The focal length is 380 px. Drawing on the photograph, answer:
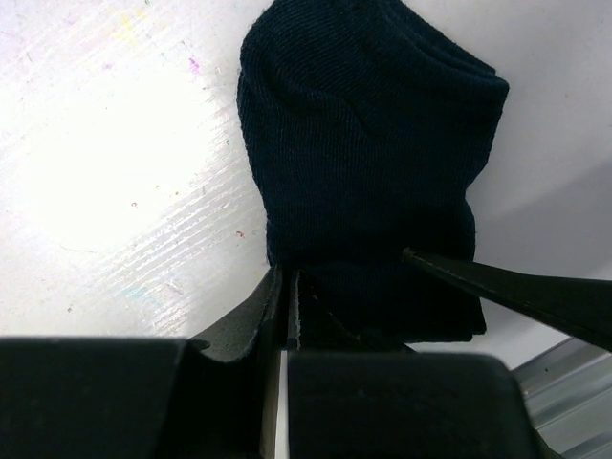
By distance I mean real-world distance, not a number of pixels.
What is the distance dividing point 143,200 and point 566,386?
8.33 inches

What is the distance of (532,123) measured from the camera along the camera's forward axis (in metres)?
0.145

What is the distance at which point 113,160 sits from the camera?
0.473ft

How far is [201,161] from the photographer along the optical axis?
14.6 cm

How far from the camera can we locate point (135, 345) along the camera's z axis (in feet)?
0.111

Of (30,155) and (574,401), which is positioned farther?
(574,401)

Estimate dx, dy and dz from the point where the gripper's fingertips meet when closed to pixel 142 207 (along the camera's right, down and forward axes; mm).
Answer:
(-59, -28, 0)

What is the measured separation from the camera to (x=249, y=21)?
0.133 m

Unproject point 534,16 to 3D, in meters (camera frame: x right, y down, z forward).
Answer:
(0.084, -0.078, 0.135)

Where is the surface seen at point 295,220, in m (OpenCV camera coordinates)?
(-0.004, -0.004, 0.145)

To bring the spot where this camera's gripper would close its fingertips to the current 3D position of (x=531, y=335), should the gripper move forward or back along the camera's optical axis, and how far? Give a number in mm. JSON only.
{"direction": "forward", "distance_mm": 22}

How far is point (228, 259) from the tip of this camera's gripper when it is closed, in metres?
0.028

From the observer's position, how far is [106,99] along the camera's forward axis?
0.138 m

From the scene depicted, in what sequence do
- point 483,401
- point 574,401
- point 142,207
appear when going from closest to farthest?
point 483,401, point 142,207, point 574,401

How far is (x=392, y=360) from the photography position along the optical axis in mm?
33

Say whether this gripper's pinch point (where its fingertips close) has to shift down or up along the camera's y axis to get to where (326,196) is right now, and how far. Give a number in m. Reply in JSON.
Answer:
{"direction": "up", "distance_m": 0.031}

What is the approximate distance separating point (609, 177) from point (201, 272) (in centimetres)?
17.3

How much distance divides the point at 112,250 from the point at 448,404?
15.4 cm

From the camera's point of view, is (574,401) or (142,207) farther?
(574,401)

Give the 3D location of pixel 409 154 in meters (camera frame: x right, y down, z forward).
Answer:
(0.040, -0.029, 0.141)

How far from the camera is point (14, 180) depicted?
0.476ft

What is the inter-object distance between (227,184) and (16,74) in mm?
85

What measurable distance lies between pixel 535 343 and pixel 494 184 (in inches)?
3.16

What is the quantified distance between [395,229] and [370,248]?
0.012m

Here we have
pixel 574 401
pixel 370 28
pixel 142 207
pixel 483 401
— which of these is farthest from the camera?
pixel 574 401

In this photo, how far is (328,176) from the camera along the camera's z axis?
14.2 centimetres
